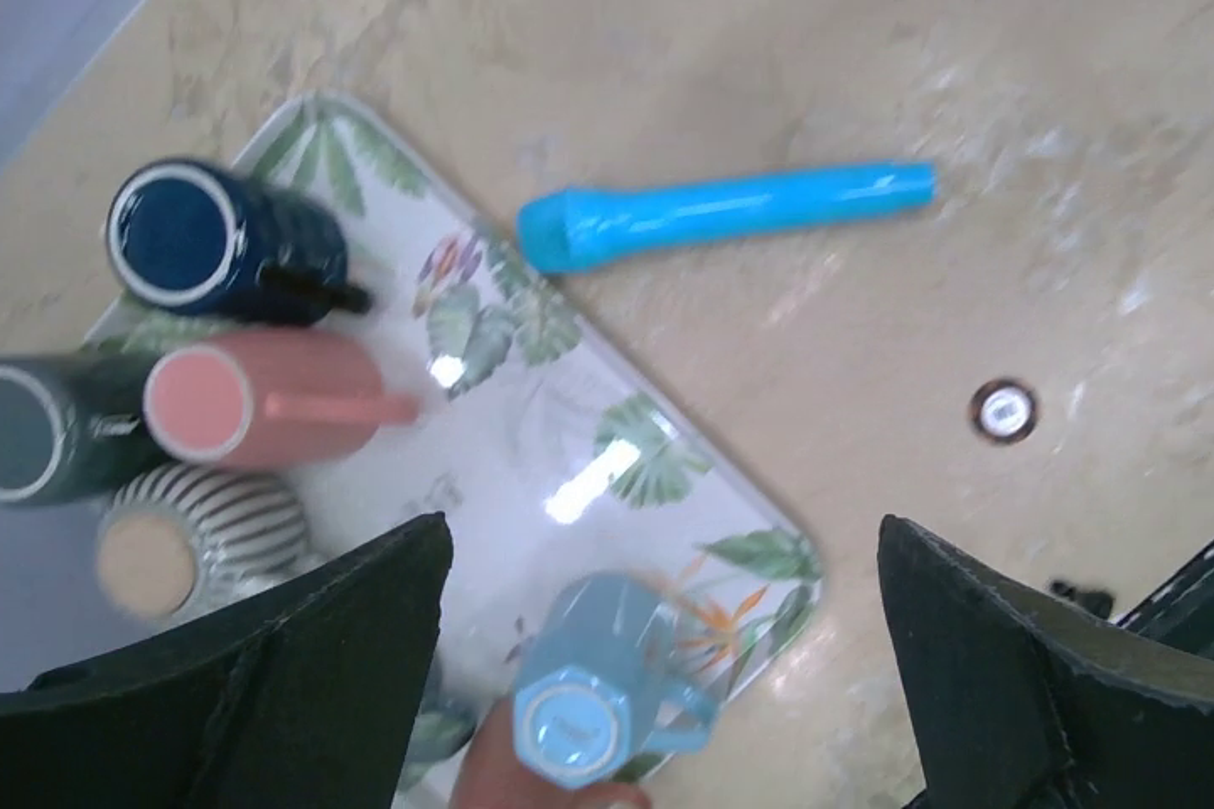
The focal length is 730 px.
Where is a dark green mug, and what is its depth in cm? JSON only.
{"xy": [68, 445], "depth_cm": 38.0}
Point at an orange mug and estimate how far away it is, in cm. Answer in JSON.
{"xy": [267, 396], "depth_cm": 35.6}
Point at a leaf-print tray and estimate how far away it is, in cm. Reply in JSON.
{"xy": [574, 479], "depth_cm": 44.8}
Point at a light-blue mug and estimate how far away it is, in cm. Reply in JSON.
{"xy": [599, 681], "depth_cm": 34.5}
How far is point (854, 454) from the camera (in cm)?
44.0
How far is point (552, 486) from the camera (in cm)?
44.9
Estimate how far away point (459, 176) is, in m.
0.45
